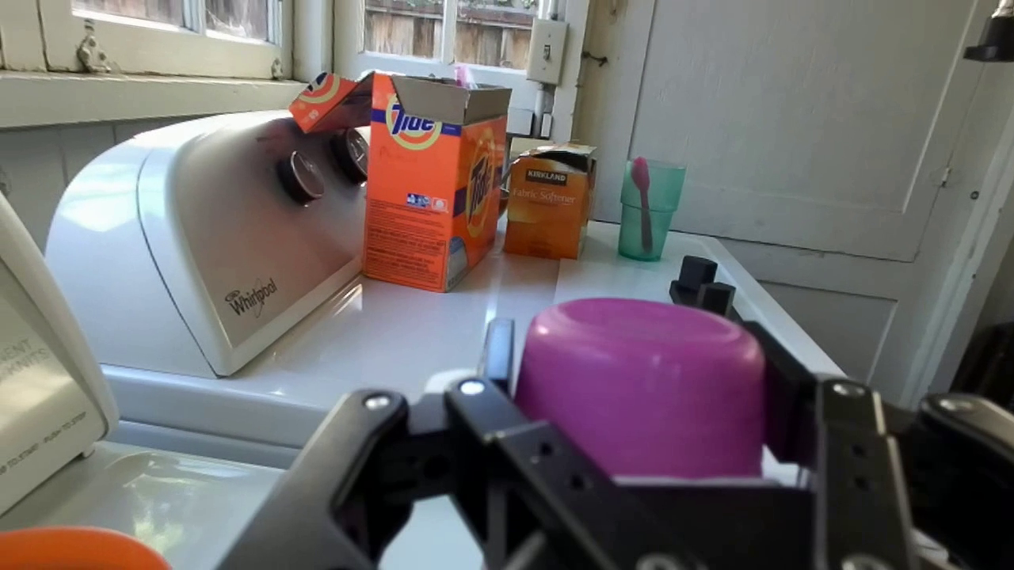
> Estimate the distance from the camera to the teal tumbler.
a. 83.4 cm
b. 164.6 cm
a
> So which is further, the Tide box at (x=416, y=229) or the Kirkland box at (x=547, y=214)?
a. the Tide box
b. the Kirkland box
b
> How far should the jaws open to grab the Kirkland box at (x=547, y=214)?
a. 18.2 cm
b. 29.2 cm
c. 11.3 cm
c
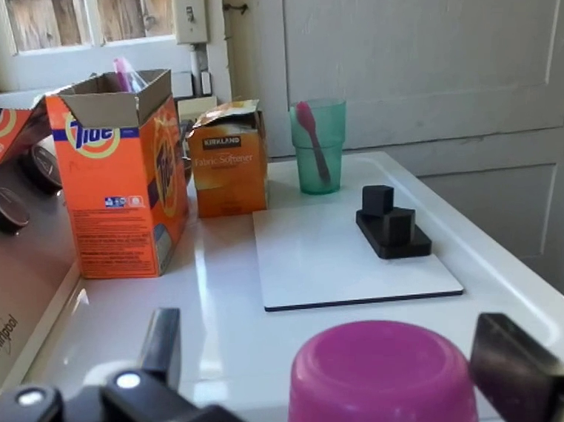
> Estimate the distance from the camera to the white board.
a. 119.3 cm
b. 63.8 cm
b
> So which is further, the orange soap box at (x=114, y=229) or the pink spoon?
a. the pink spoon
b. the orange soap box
a
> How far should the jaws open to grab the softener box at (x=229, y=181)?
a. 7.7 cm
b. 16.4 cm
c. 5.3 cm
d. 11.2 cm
d
